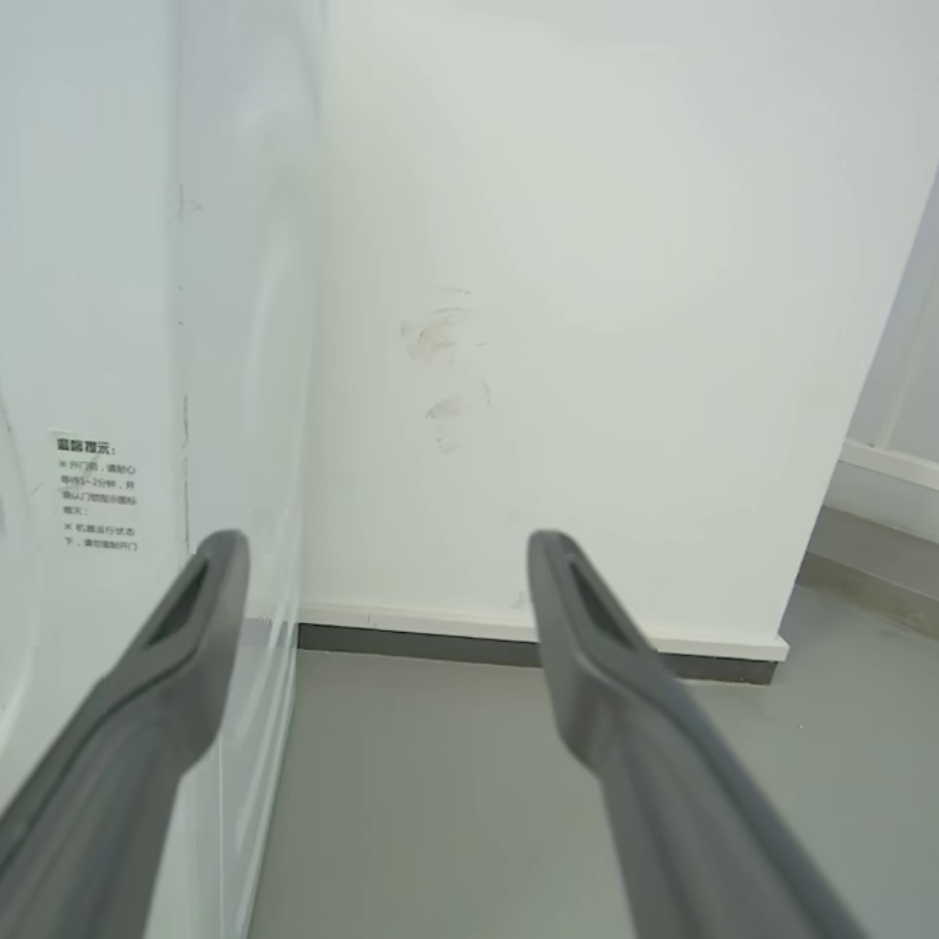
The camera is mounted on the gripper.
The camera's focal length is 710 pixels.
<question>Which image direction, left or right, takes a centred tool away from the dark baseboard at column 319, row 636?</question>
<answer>right</answer>
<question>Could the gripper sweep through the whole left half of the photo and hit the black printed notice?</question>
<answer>yes</answer>
